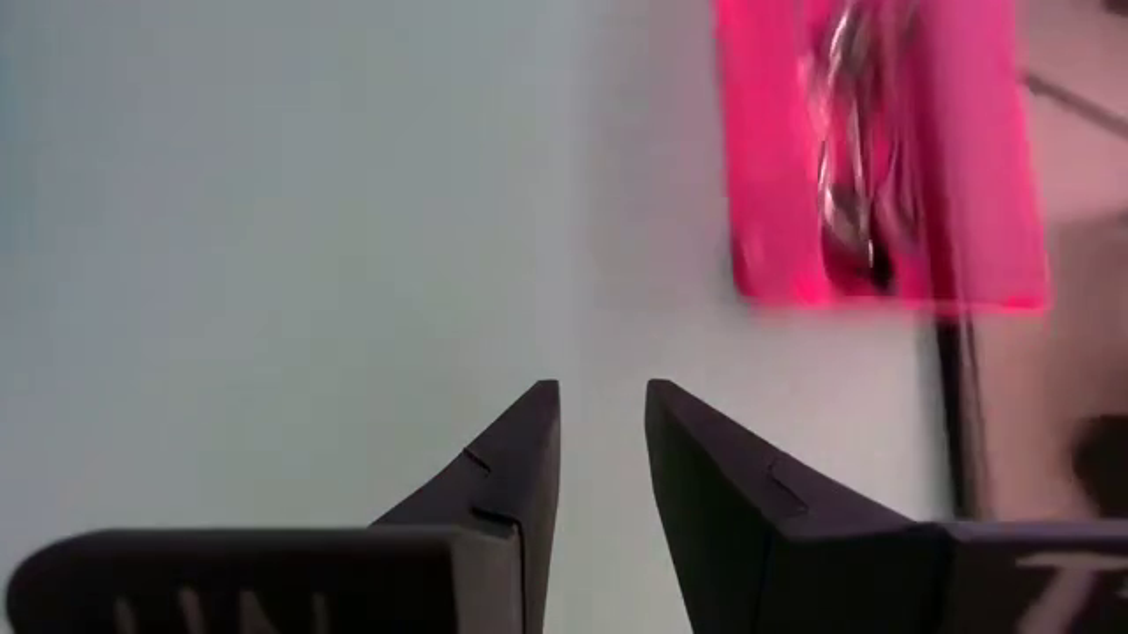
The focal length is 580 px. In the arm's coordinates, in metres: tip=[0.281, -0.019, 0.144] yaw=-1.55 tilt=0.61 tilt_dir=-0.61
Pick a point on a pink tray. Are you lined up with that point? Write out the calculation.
Pink tray: pixel (970, 266)
Where the gripper would land, going straight down: (455, 402)
Offset right in the image ≈ 0.328 m
Offset up in the image ≈ 0.086 m
Image right, in the arm's axes = (cos(yaw), sin(yaw)) = (cos(-1.55), sin(-1.55)) = (0.021, -1.000)
Image up, in the arm's axes = (-sin(yaw), cos(yaw)) = (1.000, 0.021)
Move = offset right × image right + offset up × image up = 0.328 × (0.021, -1.000) + 0.086 × (1.000, 0.021) = (0.093, -0.326) m
Target = tip + move = (0.281, -0.019) + (0.093, -0.326) = (0.374, -0.345) m
Length of the move = √(0.093² + (-0.326)²) = 0.339 m
Lined up (within 0.02 m)? 0.339 ≥ 0.02, so no
